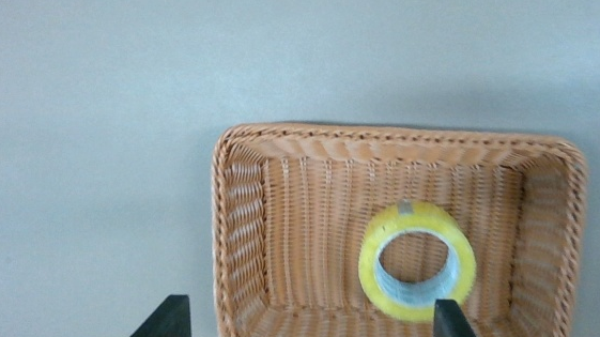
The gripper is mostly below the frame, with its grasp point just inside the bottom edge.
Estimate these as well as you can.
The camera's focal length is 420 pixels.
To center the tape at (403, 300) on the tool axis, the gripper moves 3 in right and 4 in down.
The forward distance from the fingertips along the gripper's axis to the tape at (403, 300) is 10 in.
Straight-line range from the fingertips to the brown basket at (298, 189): 11 in.
